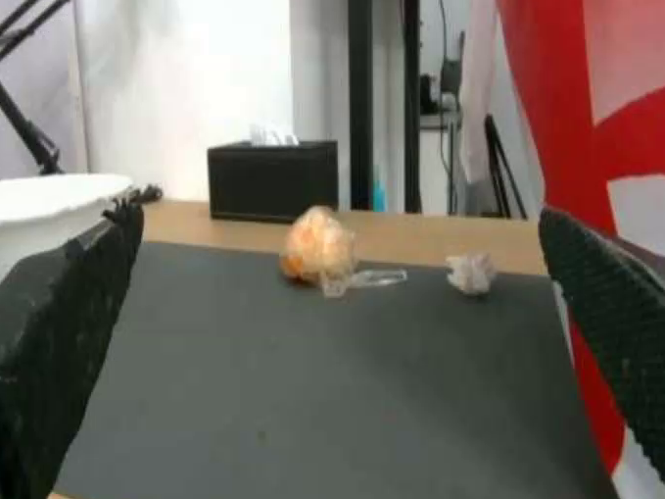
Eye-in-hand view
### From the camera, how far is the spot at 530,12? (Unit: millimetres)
Estimated at 260 millimetres.

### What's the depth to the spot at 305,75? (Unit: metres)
The depth is 0.926 metres.

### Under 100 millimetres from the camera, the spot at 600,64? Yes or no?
no

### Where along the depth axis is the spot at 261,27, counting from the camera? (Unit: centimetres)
Estimated at 87.6 centimetres.

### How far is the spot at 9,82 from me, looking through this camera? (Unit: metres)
It's 1.080 metres away.

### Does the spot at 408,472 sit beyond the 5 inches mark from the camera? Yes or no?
yes

